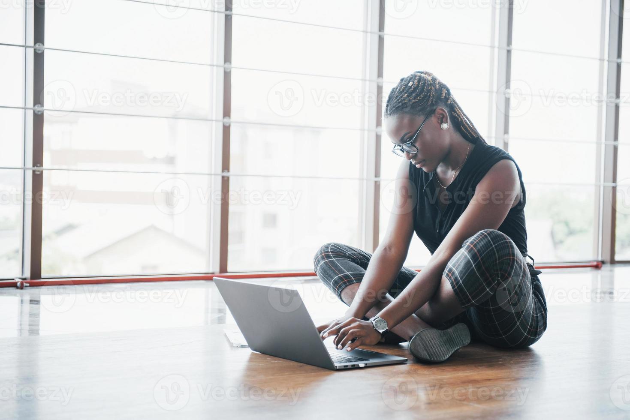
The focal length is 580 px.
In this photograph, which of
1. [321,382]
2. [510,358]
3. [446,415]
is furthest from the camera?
[510,358]

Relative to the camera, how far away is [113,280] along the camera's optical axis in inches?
143

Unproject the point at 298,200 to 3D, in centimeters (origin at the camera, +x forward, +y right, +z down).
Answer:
(425, -12, -7)

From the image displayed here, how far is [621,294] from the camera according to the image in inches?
123

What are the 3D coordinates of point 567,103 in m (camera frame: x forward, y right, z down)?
(5.02, 2.20, -0.93)

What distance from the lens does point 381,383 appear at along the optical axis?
1.21 m

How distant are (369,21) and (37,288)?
9.67 ft

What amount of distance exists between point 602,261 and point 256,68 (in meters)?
3.51

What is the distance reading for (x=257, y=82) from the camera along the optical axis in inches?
161

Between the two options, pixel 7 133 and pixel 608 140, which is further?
pixel 608 140

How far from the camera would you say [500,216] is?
145cm

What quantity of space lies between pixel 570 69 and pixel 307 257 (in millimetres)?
2878

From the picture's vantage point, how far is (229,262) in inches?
159

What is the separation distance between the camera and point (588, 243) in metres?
5.16

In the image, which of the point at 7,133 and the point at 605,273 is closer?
the point at 7,133

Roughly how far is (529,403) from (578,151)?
448 centimetres

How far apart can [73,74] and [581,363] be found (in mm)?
3342

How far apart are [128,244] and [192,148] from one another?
775 mm

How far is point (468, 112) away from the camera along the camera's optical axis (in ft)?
15.6

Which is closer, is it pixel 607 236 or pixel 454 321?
pixel 454 321

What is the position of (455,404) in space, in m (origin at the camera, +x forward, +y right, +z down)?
(1.07, 0.26, 0.36)

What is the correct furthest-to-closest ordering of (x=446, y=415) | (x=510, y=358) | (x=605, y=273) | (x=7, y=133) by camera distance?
(x=605, y=273), (x=7, y=133), (x=510, y=358), (x=446, y=415)

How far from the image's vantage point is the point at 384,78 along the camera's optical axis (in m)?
4.45
